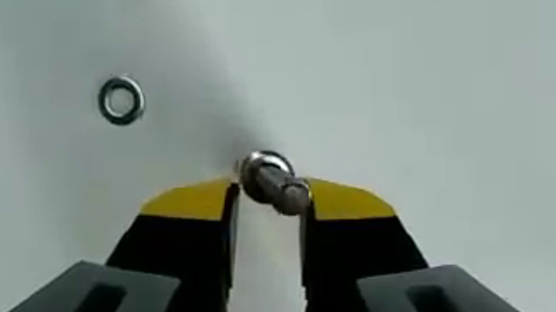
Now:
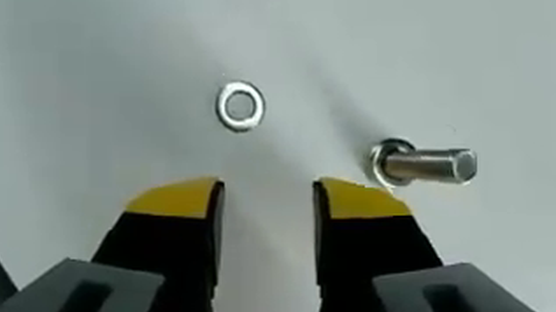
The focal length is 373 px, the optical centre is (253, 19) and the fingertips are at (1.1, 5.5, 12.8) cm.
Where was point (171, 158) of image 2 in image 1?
[64, 153]
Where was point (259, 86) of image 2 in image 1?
[141, 82]
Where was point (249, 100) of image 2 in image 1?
[131, 95]
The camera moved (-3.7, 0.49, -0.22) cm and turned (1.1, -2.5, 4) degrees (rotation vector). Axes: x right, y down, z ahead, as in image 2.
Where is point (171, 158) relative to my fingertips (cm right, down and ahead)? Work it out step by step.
Match in image 1: (64, 153)
Lens distortion: too large to triangulate
Estimated depth ≈ 13.4 cm
Right of the camera ≈ -3.2 cm
Down from the camera ≈ 5.4 cm
Offset = (right, down, depth) − fingertips = (-3.2, 5.4, 13.4) − (1.1, 5.5, 12.8) = (-4.3, -0.1, 0.6) cm
Would closing now pinch that exact spot? maybe
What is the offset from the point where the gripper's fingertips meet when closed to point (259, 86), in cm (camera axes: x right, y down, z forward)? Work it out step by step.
Match in image 1: (141, 82)
Lens distortion: small
With the camera's turn undone = (141, 82) rotated by (-1.1, 2.5, -4) degrees = (163, 96)
Parallax in x = 163 − 259 = -96 px
Pixels from centre = 163 − 253 = -90 px
Depth = (focal length × move right − pixels from centre × move ahead) / parallax = (373 × (-3.7) − (-90) × (-0.22)) / (-96) = (-1380.1 − 19.8) / (-96) = -1399.9 / (-96) = 14.6 cm
Right of the camera = (x − centre x) × depth / focal length = (259 − 253) × 14.6 / 373 = 0.2 cm
Down from the camera = (y − centre y) × depth / focal length = (86 − 19) × 14.6 / 373 = 2.6 cm
Offset = (right, down, depth) − fingertips = (0.2, 2.6, 14.6) − (1.1, 5.5, 12.8) = (-0.9, -2.9, 1.8) cm
Would closing now pinch that exact spot? no
